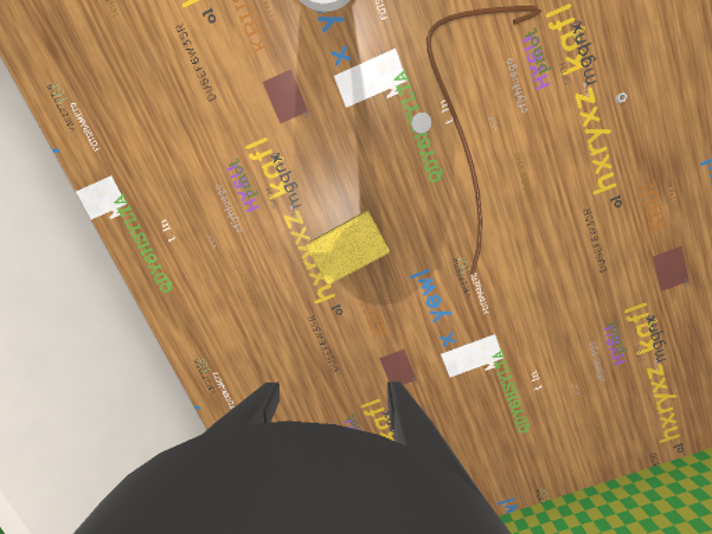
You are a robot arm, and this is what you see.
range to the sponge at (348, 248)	40.9 cm
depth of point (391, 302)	46.4 cm
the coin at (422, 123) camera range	41.7 cm
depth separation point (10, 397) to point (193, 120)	11.8 cm
